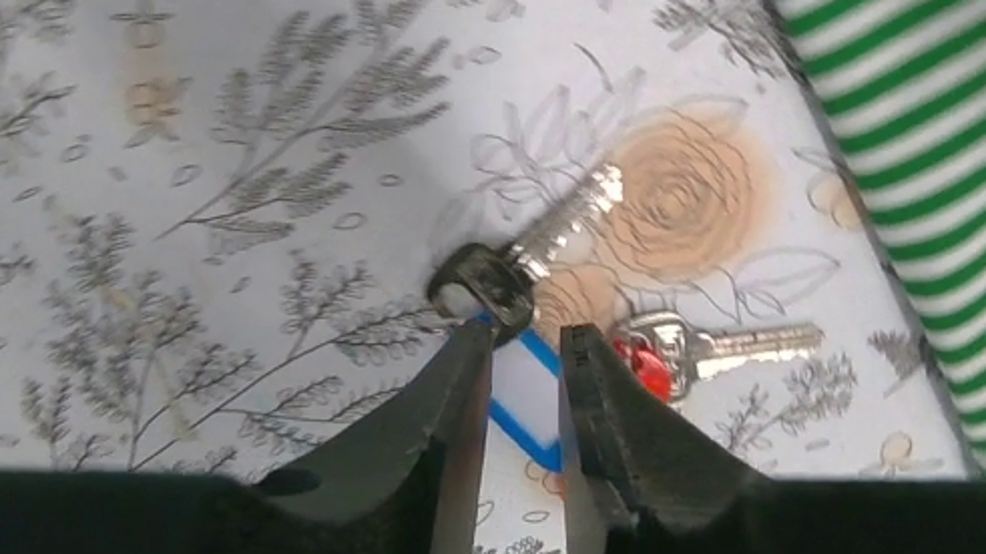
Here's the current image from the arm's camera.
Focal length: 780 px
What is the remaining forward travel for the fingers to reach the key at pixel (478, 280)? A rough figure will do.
3 centimeters
